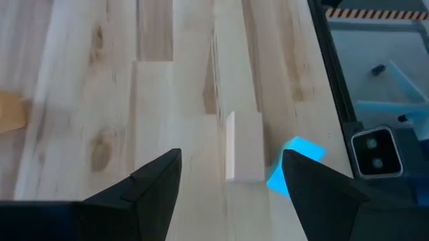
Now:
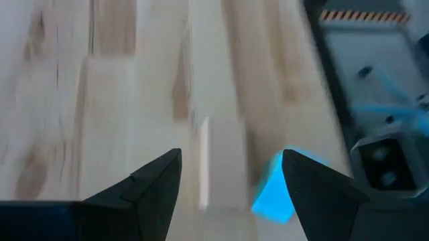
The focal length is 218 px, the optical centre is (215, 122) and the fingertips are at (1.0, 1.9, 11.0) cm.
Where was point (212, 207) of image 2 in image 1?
[236, 181]
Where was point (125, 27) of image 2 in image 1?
[164, 37]
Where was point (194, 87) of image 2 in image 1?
[220, 88]
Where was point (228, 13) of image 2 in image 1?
[249, 25]
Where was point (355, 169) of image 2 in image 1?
[351, 156]
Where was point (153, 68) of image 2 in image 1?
[187, 72]
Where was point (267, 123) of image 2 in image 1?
[280, 118]
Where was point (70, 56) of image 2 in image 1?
[123, 61]
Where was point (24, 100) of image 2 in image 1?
[91, 96]
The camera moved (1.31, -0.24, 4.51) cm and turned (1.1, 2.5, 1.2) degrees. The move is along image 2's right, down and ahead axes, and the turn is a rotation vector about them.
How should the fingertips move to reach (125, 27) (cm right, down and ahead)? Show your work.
Same point in image 1: (164, 37)
Lens distortion: small
With the camera's turn undone = (164, 37) rotated by (-1.1, -2.5, -1.2) degrees = (153, 42)
Disparity in x = 153 − 125 = 28 px
Pixels from centre = 153 − 215 = -62 px
Depth = (focal length × move right − pixels from centre × move ahead) / disparity = (218 × 1.31 − (-62) × 4.51) / 28 = (285.58 − (-279.62)) / 28 = 565.2 / 28 = 20.2 cm
Right of the camera ≈ -8.5 cm
Down from the camera ≈ -9.0 cm
Offset = (right, down, depth) − fingertips = (-8.5, -9.0, 20.2) − (1.0, 1.9, 11.0) = (-9.5, -10.9, 9.2) cm
Between the fingers? no
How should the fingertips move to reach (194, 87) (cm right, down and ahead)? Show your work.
Same point in image 1: (220, 88)
Lens distortion: small
With the camera's turn undone = (220, 88) rotated by (-1.1, -2.5, -1.2) degrees = (210, 92)
Disparity in x = 210 − 194 = 16 px
Pixels from centre = 210 − 215 = -5 px
Depth = (focal length × move right − pixels from centre × move ahead) / disparity = (218 × 1.31 − (-5) × 4.51) / 16 = (285.58 − (-22.55)) / 16 = 308.13 / 16 = 19.3 cm
Right of the camera = (x − centre x) × depth / focal length = (194 − 215) × 19.3 / 218 = -1.9 cm
Down from the camera = (y − centre y) × depth / focal length = (87 − 122) × 19.3 / 218 = -3.1 cm
Offset = (right, down, depth) − fingertips = (-1.9, -3.1, 19.3) − (1.0, 1.9, 11.0) = (-2.9, -5.0, 8.3) cm
Between the fingers? no
